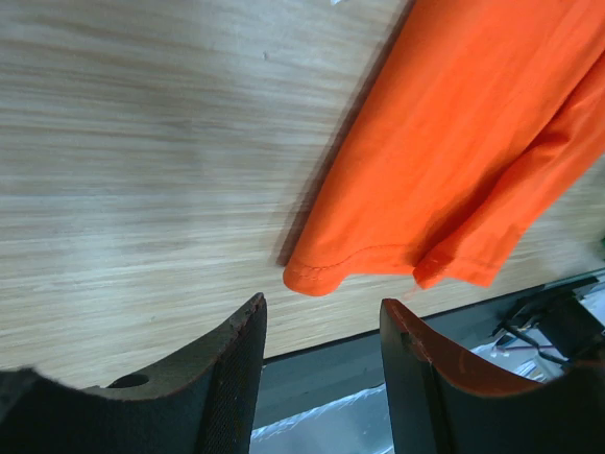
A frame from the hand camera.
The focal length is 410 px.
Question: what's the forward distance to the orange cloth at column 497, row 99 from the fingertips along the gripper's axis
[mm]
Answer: Something like 90 mm.

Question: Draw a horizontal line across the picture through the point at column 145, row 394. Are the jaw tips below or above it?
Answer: In the picture, the jaw tips are above the point at column 145, row 394.

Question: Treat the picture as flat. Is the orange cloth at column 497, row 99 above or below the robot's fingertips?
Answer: In the picture, the orange cloth at column 497, row 99 is above the robot's fingertips.

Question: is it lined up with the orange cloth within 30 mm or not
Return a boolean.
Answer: false

